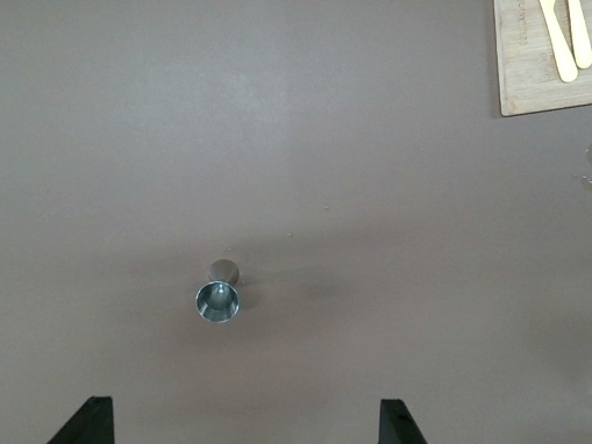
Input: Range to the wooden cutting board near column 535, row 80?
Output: 0.590 meters
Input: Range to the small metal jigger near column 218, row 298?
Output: 0.509 meters
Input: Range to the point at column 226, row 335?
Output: 0.620 meters
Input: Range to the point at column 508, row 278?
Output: 0.650 meters
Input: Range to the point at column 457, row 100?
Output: 0.602 meters
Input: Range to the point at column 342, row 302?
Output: 0.630 meters
